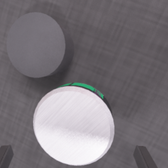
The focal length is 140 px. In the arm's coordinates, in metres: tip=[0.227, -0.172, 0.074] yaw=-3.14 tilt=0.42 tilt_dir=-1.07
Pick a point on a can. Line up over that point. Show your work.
Can: at (74, 124)
Going straight down, the gripper lands at: (77, 140)
Offset right in the image ≈ -0.003 m
Offset up in the image ≈ 0.016 m
Image right, in the arm's axes = (cos(yaw), sin(yaw)) = (cos(-3.14), sin(-3.14)) = (-1.000, -0.002)
Image up, in the arm's axes = (-sin(yaw), cos(yaw)) = (0.002, -1.000)
Move = offset right × image right + offset up × image up = -0.003 × (-1.000, -0.002) + 0.016 × (0.002, -1.000) = (0.003, -0.016) m
Target = tip + move = (0.227, -0.172) + (0.003, -0.016) = (0.230, -0.188) m
Distance to move = √(0.003² + (-0.016)²) = 0.016 m
Already lined up (within 0.02 m)? 0.016 < 0.02, so yes
